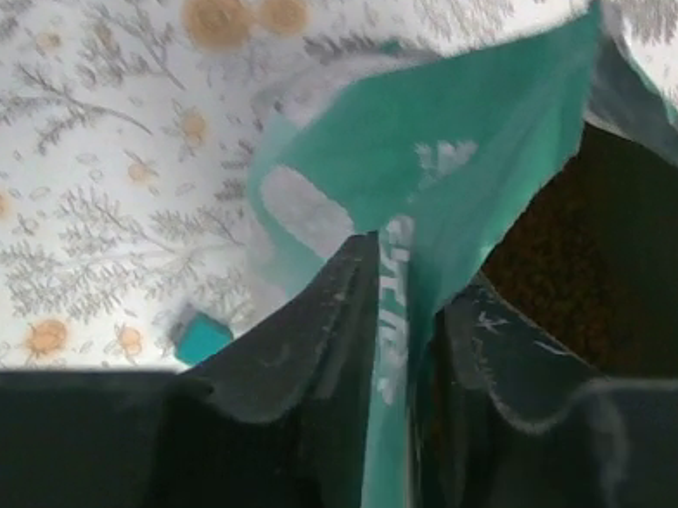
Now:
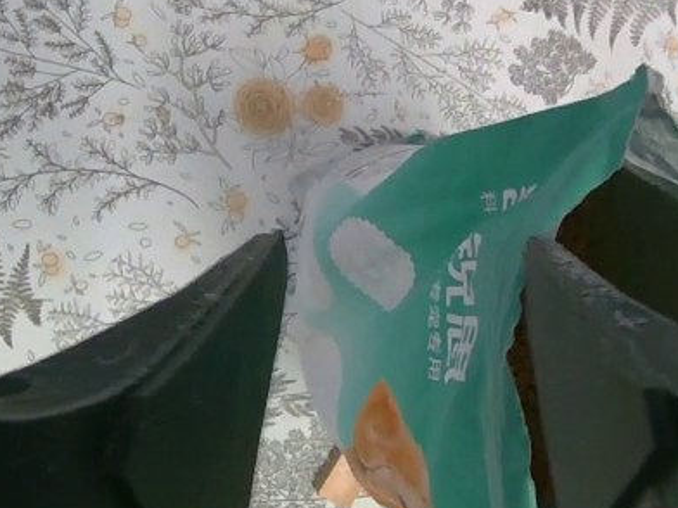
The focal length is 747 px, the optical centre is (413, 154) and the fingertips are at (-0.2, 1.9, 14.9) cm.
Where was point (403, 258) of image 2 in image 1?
[340, 213]
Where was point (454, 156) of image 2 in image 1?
[381, 98]
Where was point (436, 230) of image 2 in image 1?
[371, 185]
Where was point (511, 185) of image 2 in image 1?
[446, 139]
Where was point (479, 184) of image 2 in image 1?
[412, 133]
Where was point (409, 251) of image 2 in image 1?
[344, 206]
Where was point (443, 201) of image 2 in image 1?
[376, 150]
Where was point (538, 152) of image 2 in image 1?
[476, 101]
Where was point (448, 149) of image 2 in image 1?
[376, 89]
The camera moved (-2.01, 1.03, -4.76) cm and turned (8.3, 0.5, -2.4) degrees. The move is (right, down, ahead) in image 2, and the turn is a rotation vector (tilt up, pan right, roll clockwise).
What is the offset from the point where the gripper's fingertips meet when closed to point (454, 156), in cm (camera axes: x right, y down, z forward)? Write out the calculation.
Match in image 1: (381, 98)
Lens distortion: small
With the camera's turn undone = (381, 98) rotated by (-8.3, -0.5, 2.4) degrees = (375, 205)
Parallax in x = 375 - 454 = -79 px
Pixels from centre = 375 - 413 = -38 px
Depth = (focal length * move right - pixels from centre * move ahead) / parallax = (747 * (-2.01) - (-38) * (-4.76)) / (-79) = (-1501.47 - 180.88) / (-79) = -1682.35 / (-79) = 21.3 cm
Right of the camera = (x - centre x) * depth / focal length = (454 - 413) * 21.3 / 747 = 1.2 cm
Down from the camera = (y - centre y) * depth / focal length = (156 - 154) * 21.3 / 747 = 0.1 cm
From the fingertips = (right, down, depth) - fingertips = (1.2, 0.1, 21.3) - (-0.2, 1.9, 14.9) = (1.4, -1.8, 6.4) cm
Would the fingertips close on that exact spot? no
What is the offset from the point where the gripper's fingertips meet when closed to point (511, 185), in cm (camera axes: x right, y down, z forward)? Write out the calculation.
Match in image 1: (446, 139)
Lens distortion: small
With the camera's turn undone = (446, 139) rotated by (-8.3, -0.5, 2.4) degrees = (438, 249)
Parallax in x = 438 - 511 = -73 px
Pixels from centre = 438 - 413 = 25 px
Depth = (focal length * move right - pixels from centre * move ahead) / parallax = (747 * (-2.01) - 25 * (-4.76)) / (-73) = (-1501.47 - (-119)) / (-73) = -1382.47 / (-73) = 18.9 cm
Right of the camera = (x - centre x) * depth / focal length = (511 - 413) * 18.9 / 747 = 2.5 cm
Down from the camera = (y - centre y) * depth / focal length = (185 - 154) * 18.9 / 747 = 0.8 cm
From the fingertips = (right, down, depth) - fingertips = (2.5, 0.8, 18.9) - (-0.2, 1.9, 14.9) = (2.7, -1.1, 4.0) cm
Would the fingertips close on that exact spot? no
